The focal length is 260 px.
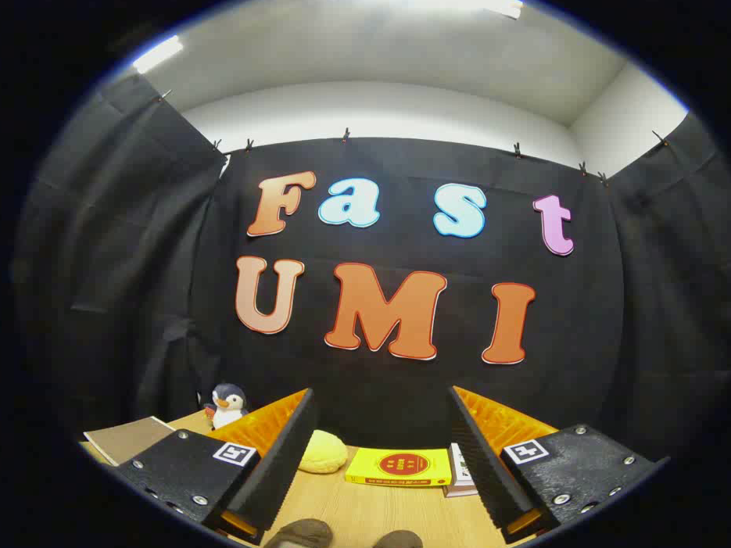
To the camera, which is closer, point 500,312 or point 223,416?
point 223,416

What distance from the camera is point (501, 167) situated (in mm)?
917

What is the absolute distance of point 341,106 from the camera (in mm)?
1332

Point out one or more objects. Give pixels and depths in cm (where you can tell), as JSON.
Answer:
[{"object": "brown notebook", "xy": [126, 439]}, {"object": "small penguin toy", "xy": [227, 406], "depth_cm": 55.4}, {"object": "thin white book", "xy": [460, 470], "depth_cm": 41.0}, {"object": "yellow book", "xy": [399, 467], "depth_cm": 46.4}, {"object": "desk", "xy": [384, 508]}]

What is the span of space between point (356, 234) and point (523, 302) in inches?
25.56

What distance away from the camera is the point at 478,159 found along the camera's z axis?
94.7 cm

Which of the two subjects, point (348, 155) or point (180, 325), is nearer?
point (180, 325)

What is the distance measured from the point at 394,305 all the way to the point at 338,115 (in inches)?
53.62

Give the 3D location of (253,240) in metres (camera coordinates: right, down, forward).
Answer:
(-0.473, -0.166, 1.008)

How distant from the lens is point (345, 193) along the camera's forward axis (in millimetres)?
992

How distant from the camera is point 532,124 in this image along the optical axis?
1.239 metres

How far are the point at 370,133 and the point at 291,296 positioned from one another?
104.8 cm

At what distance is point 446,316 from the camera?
0.775 m

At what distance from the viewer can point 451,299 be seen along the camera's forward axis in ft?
2.590

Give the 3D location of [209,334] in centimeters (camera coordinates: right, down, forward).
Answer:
(-68.0, 28.9, 93.9)

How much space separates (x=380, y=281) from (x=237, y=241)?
2.188 feet

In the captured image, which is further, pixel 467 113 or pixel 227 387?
pixel 467 113

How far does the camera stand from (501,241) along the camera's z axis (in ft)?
2.686
